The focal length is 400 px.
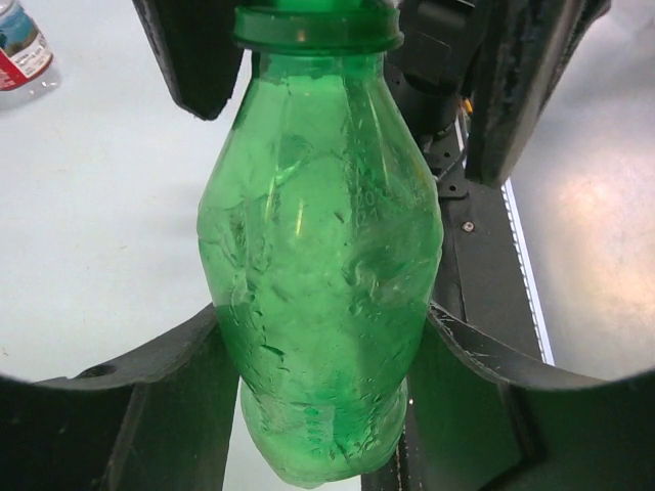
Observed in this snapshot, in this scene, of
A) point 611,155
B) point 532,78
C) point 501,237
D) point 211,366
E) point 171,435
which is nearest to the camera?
point 532,78

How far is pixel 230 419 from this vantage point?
0.125 meters

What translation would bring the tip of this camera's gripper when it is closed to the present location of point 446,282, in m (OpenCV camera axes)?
(0.104, 0.013, 0.204)

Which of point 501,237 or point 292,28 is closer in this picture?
point 292,28

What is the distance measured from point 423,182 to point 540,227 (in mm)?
344

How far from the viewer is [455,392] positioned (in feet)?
0.288

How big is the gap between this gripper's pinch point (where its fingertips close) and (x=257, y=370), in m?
0.052

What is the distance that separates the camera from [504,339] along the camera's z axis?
13.07 inches

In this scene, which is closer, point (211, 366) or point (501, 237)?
point (211, 366)

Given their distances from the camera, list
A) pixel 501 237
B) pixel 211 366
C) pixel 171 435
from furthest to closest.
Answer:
1. pixel 501 237
2. pixel 211 366
3. pixel 171 435

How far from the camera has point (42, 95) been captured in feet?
1.439

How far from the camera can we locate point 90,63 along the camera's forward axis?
18.21 inches

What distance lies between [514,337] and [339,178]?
1.014ft

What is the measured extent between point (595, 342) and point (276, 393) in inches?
13.11

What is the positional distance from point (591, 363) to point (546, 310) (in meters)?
0.053

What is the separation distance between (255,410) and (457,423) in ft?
0.213

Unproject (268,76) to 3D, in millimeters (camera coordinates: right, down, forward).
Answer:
(-12, -34, 78)

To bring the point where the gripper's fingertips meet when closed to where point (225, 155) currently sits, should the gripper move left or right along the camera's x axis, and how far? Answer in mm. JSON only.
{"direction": "left", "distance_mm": 22}

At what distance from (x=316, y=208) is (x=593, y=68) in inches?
21.79

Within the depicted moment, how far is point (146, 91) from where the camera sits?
0.446 meters

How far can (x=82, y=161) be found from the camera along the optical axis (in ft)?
1.320

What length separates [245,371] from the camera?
109mm

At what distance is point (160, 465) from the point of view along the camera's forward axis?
0.073 meters

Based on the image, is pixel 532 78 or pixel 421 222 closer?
pixel 532 78

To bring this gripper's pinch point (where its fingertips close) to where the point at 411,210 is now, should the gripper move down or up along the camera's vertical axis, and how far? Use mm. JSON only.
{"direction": "up", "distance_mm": 26}

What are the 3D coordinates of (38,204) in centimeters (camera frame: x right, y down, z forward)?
(-28.0, -4.3, 37.9)

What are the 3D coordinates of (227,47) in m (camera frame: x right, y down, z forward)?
(-0.024, -0.048, 0.094)
